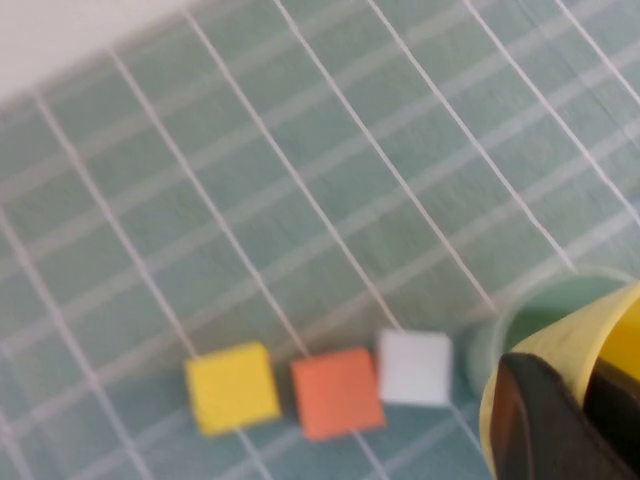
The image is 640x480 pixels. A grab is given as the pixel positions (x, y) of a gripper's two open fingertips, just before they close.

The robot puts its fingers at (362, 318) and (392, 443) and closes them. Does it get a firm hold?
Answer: Yes

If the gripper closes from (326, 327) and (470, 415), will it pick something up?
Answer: No

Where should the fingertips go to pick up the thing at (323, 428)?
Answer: [[352, 322], [391, 441]]

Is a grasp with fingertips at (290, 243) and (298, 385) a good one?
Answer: No

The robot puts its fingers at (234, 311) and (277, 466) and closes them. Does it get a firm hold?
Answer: Yes

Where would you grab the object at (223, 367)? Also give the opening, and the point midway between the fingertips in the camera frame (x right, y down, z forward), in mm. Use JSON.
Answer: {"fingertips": [[235, 314], [241, 468]], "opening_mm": 76, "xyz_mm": [-42, 72, 309]}

